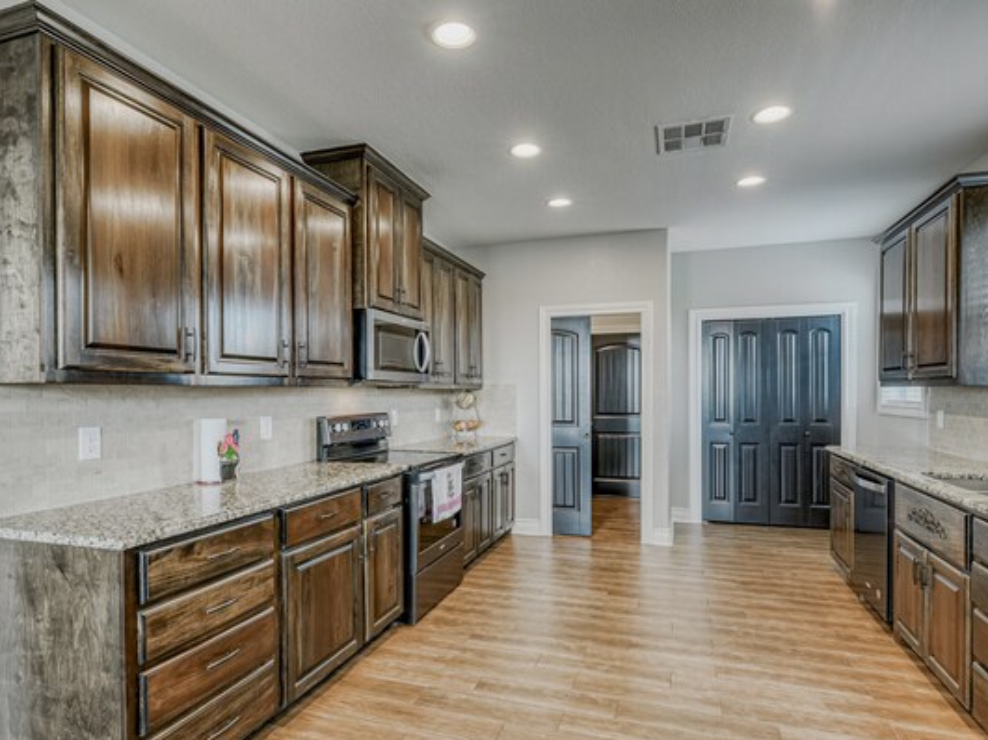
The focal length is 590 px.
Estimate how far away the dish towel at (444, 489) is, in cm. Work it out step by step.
Edges: (446, 466), (446, 520)
Physical span ≈ 34.6 cm
Span in the image = 520 − 466 = 54 px
Distance from the camera = focal length × physical span ÷ span in the image = 590 × 34.6 ÷ 54 = 378.0 cm
